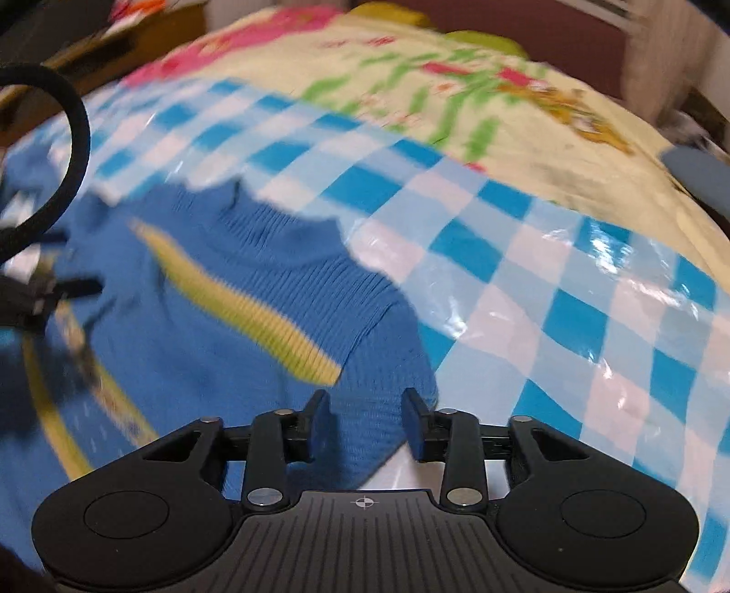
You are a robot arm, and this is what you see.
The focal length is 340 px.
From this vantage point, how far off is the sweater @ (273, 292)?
Around 22.0cm.
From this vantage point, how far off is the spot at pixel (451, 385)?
Around 19.1cm.
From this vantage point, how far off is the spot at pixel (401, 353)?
Around 19.7cm.
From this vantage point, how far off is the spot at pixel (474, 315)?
Around 22.0cm.
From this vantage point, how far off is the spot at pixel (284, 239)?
Around 24.1cm.
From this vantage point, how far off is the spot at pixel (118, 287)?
Around 21.6cm.
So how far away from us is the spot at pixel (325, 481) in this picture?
Roughly 15.2cm.
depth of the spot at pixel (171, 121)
About 35.8cm.
